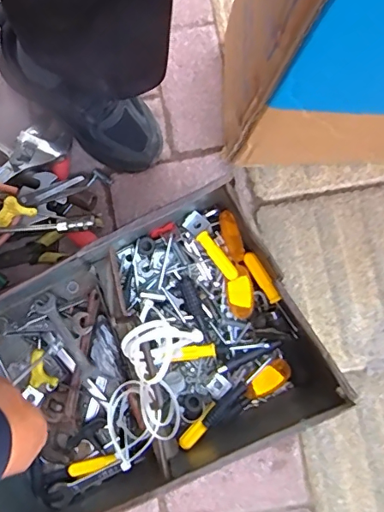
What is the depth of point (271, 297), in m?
0.62
